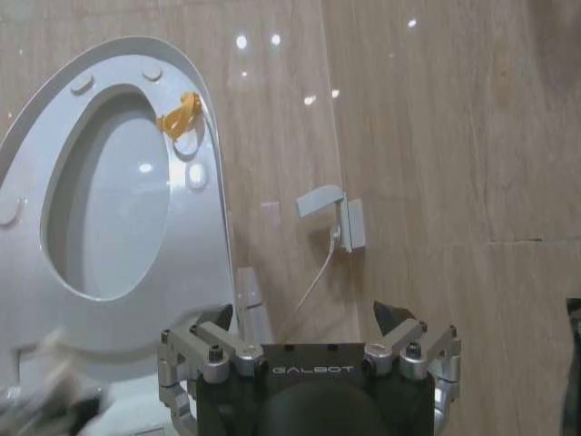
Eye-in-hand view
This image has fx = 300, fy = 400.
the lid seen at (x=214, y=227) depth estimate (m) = 0.460
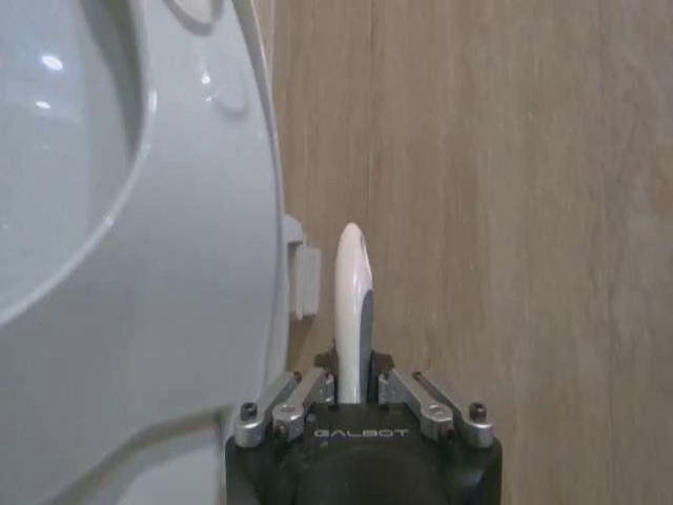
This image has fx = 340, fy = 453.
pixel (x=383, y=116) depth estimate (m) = 0.540
